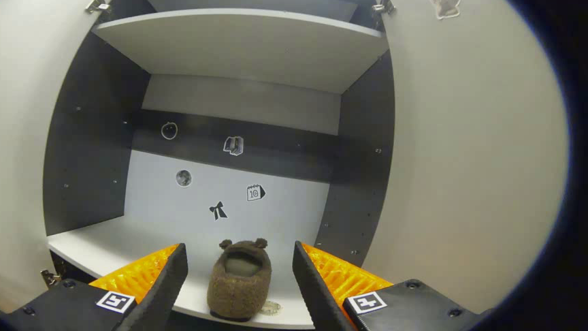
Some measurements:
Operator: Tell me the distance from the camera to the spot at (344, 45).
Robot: It's roughly 29.6 centimetres from the lens.
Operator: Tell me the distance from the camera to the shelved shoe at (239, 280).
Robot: It's roughly 19.4 centimetres from the lens.
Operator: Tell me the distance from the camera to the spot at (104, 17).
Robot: It's roughly 18.7 centimetres from the lens.
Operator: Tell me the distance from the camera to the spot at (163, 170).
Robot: It's roughly 44.1 centimetres from the lens.
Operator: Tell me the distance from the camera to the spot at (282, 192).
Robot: It's roughly 47.9 centimetres from the lens.
